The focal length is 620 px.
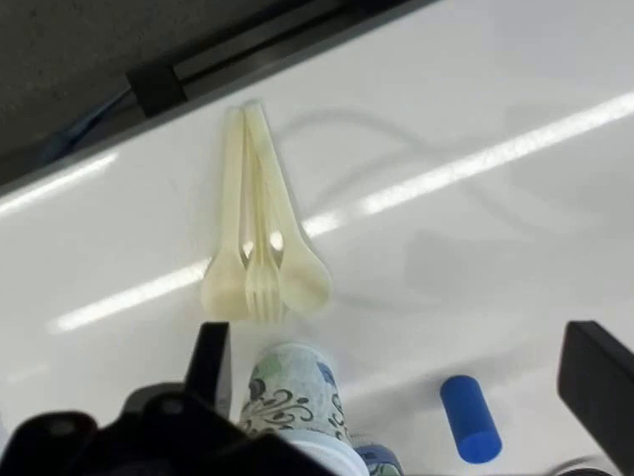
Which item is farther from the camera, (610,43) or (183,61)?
(183,61)

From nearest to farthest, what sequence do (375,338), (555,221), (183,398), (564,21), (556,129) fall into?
(183,398), (564,21), (556,129), (555,221), (375,338)

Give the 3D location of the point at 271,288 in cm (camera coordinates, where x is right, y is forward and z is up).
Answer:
(-3.1, 40.9, -3.4)

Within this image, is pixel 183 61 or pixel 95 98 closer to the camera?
pixel 183 61

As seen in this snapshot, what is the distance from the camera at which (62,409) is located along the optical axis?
18.21 inches

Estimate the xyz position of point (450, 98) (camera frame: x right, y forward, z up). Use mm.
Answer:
(79, 380, 84)

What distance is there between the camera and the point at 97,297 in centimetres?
42.4

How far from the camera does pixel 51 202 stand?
395 millimetres

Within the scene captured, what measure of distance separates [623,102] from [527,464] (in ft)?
0.965

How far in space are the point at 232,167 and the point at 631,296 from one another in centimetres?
29.0

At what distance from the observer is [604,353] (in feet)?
0.464

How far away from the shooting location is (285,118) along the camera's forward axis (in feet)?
1.253

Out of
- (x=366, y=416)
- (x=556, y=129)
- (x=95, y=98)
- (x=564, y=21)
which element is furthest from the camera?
(x=95, y=98)

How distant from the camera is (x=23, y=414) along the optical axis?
18.24 inches

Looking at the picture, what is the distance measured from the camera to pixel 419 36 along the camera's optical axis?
365 mm

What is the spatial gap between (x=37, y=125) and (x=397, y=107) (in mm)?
1136

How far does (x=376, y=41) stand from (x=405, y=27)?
0.70 inches

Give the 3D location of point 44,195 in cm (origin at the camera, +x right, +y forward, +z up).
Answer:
(-17.7, 39.3, 2.7)

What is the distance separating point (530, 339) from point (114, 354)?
0.303 meters

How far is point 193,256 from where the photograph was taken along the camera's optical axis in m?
0.414

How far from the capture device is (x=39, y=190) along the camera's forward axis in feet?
1.284

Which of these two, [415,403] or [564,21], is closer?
[564,21]

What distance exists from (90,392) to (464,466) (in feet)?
1.001
